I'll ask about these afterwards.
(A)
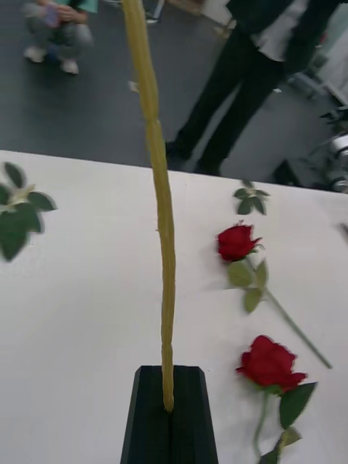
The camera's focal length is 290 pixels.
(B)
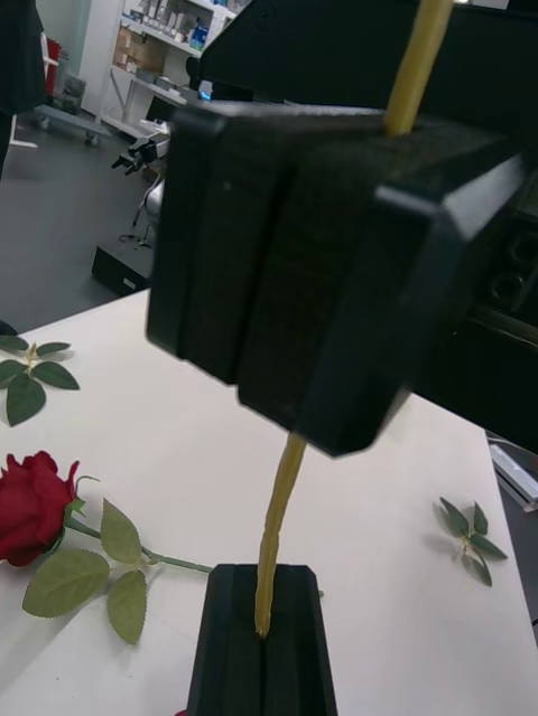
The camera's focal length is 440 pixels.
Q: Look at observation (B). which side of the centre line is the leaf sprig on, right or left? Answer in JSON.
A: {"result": "right"}
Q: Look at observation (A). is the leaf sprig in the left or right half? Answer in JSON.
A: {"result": "left"}
